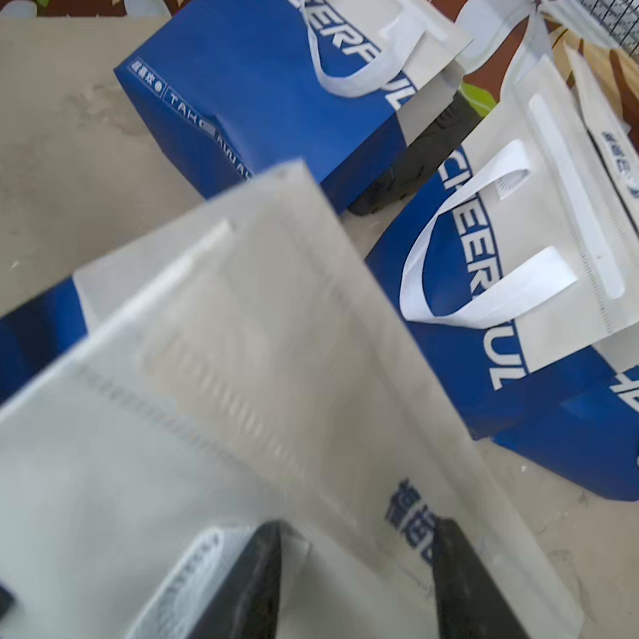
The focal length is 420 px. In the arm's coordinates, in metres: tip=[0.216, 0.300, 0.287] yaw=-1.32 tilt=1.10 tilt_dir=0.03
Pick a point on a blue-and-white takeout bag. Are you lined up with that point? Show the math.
Blue-and-white takeout bag: pixel (296, 65)
Going straight down, the gripper lands at: (203, 589)
Offset right in the picture ≈ -0.015 m (measured in the arm's xy plane; from this camera angle, the point appears right of the landing spot)
Offset up in the picture ≈ 0.355 m
Picture right, in the arm's axes = (cos(yaw), sin(yaw)) = (cos(-1.32), sin(-1.32)) = (0.248, -0.969)
Picture up, in the arm's axes = (-sin(yaw), cos(yaw)) = (0.969, 0.248)
Move = offset right × picture right + offset up × picture up = -0.015 × (0.248, -0.969) + 0.355 × (0.969, 0.248) = (0.340, 0.103) m
Target = tip + move = (0.216, 0.300) + (0.340, 0.103) = (0.556, 0.403) m
Length of the move = √(0.340² + 0.103²) = 0.355 m
Lined up (within 0.02 m)? 0.355 ≥ 0.02, so no
